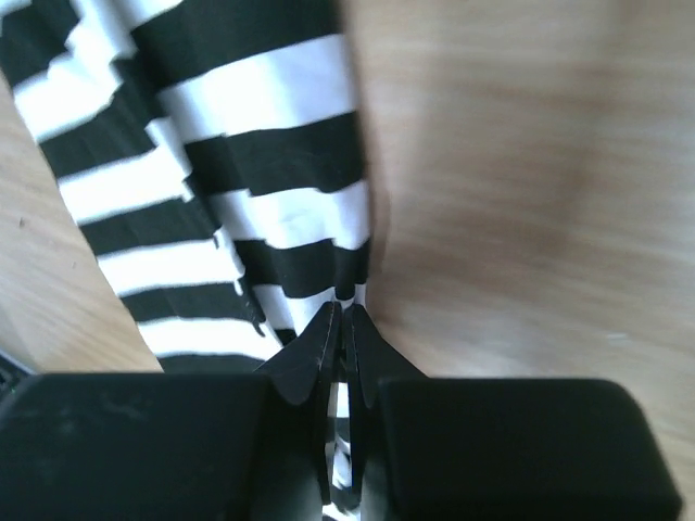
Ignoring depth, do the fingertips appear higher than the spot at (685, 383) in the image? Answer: yes
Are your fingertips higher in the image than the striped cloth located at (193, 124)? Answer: no
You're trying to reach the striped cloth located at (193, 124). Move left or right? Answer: left
